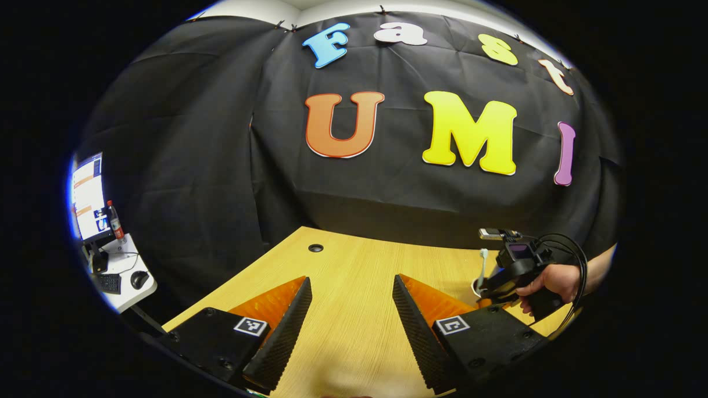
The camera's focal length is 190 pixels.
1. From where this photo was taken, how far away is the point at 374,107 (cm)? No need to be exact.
56
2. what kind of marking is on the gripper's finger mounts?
Black and white square fiducial tags
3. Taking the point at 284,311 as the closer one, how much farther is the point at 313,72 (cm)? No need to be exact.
48
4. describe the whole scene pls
A gripper with black and orange jaws is open over a light wooden table, seen through a fisheye lens. Behind the table, black fabric is hung with big colorful letters reading "Fast UMI", and a hand on the right holds a dark device with cables. On the left there's a white desk with a monitor, keyboard, mouse and a bottle.
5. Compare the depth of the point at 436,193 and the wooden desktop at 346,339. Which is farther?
point at 436,193
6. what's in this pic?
A fisheye view over a gripper's open jaws at a wooden table, with colorful letters on a black curtain behind it and a hand holding a dark device on the right.
